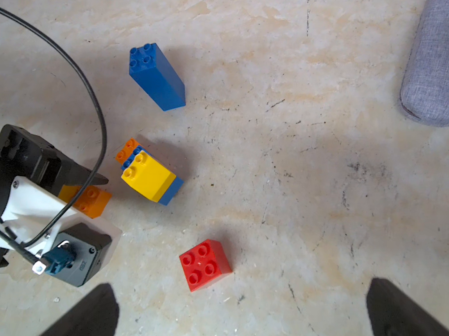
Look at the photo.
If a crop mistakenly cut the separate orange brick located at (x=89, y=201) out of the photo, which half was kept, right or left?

Right.

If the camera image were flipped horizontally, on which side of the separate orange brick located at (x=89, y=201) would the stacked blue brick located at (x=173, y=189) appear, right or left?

Left.

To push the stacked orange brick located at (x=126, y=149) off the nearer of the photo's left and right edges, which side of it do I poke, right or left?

Right.

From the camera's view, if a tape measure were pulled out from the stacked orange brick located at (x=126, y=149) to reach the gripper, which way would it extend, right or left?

Right.

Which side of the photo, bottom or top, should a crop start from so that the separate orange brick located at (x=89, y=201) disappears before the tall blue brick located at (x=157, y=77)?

Bottom.

